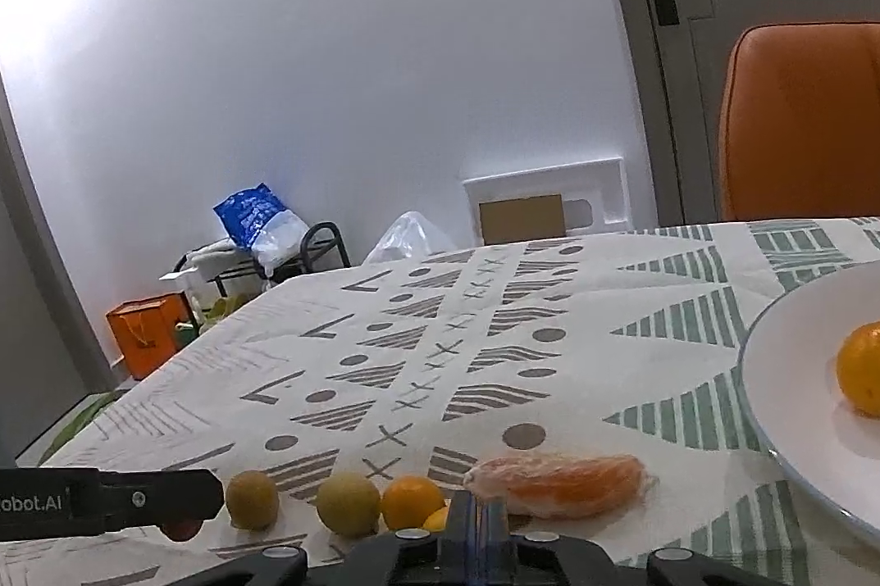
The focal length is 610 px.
If this photo were mirrored side-to-side, on which side of centre would the plate at (877, 533) be: right or left?
[1] right [2] left
[2] left
If you cut the picture in two and binned the half with the part of the plate at (877, 533), which half, right or left, did you bin?
[1] right [2] left
[1] right
